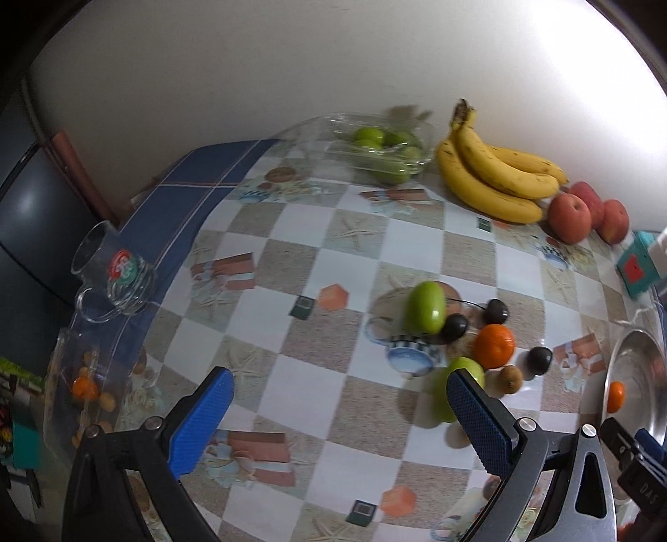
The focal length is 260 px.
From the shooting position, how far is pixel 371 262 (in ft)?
0.88

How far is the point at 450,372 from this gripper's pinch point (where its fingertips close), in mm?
107

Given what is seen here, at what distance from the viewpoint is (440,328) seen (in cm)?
20.8

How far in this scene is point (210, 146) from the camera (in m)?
0.48

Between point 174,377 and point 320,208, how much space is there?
0.27 m

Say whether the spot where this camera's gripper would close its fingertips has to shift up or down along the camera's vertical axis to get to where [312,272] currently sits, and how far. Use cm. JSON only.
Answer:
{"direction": "up", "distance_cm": 5.7}

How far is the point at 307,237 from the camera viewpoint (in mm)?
291

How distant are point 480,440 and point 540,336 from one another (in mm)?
211

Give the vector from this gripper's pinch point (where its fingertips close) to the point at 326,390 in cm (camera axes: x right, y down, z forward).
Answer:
(-1.0, 5.0, 8.3)

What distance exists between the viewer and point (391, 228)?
11.28 inches

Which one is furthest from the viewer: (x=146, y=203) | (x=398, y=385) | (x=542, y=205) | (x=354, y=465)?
(x=146, y=203)

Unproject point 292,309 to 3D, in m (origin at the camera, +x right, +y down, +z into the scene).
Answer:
(-0.045, 0.016, 0.253)

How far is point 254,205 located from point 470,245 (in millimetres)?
285

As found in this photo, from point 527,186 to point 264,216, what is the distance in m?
0.35

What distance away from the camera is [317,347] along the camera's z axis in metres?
0.23

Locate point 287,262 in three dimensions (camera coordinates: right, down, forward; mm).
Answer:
(-56, -35, 280)

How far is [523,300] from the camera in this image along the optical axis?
0.23 metres

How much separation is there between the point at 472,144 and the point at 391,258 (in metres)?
0.19

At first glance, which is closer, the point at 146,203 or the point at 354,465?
the point at 354,465

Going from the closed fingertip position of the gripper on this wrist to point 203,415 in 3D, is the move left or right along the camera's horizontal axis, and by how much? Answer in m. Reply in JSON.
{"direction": "left", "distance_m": 0.050}

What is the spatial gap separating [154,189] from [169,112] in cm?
21.4

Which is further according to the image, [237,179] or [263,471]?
[237,179]

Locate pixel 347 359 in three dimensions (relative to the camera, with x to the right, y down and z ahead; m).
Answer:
(0.009, 0.059, 0.225)

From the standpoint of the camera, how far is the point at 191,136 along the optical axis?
468 millimetres

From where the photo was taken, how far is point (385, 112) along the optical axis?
345mm

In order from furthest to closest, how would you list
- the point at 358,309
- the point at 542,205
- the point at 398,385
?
1. the point at 542,205
2. the point at 358,309
3. the point at 398,385

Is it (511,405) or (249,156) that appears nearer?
(511,405)
